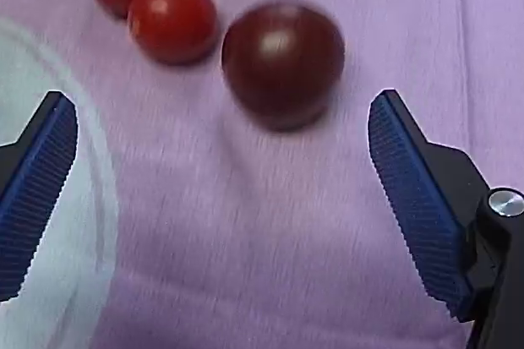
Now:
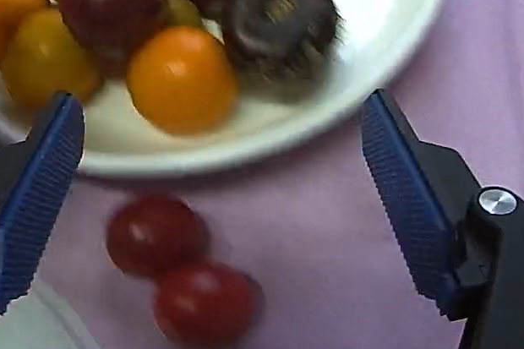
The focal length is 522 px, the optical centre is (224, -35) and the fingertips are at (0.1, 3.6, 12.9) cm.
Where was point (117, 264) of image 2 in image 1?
out of view
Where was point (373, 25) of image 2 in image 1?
out of view
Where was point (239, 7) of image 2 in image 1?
out of view
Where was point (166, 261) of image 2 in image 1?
out of view
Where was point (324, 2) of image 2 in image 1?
out of view
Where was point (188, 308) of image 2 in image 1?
[158, 10]
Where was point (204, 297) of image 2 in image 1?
out of view
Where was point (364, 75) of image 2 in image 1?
out of view
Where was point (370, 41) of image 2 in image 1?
out of view
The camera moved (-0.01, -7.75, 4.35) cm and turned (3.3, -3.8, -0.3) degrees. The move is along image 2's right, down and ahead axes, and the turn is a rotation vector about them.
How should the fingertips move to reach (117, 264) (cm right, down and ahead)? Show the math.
Same point in image 1: out of view, so can't triangulate
Estimated depth ≈ 15.1 cm
Right of the camera ≈ -3.6 cm
Down from the camera ≈ 10.0 cm
From the fingertips = (right, down, depth) − fingertips = (-3.6, 10.0, 15.1) − (0.1, 3.6, 12.9) = (-3.7, 6.4, 2.2) cm
Between the fingers? no
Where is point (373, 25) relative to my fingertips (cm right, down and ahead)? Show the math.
Same point in image 1: out of view, so can't triangulate
Estimated depth ≈ 21.2 cm
Right of the camera ≈ 6.3 cm
Down from the camera ≈ 2.5 cm
From the fingertips = (right, down, depth) − fingertips = (6.3, 2.5, 21.2) − (0.1, 3.6, 12.9) = (6.2, -1.1, 8.3) cm
Between the fingers? no
